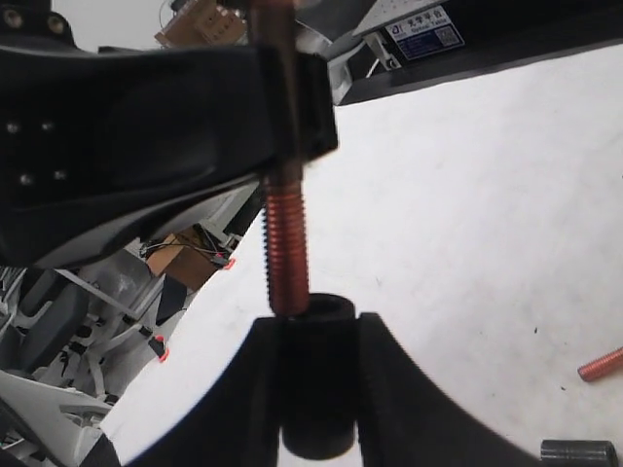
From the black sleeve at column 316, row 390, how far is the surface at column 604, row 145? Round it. 14 in
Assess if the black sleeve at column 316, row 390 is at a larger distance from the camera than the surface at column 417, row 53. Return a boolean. false
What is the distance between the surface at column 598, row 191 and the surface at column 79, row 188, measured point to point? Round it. 14 in
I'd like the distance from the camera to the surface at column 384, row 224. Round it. 19 in
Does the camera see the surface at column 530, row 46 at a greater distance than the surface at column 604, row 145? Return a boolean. true
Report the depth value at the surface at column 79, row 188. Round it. 4 in
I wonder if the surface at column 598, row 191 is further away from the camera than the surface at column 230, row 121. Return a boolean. true
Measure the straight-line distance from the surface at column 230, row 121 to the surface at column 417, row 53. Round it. 26 in
